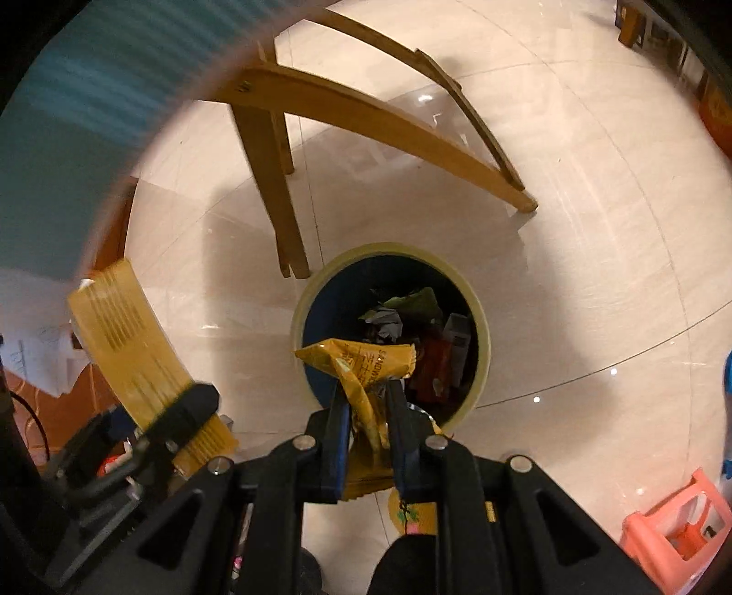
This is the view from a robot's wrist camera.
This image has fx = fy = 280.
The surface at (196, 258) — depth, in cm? That's 86.6 centimeters.
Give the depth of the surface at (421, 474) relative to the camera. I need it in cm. It's about 6.5 centimeters away.
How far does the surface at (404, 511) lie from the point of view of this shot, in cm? 45.1 centimeters, roughly.
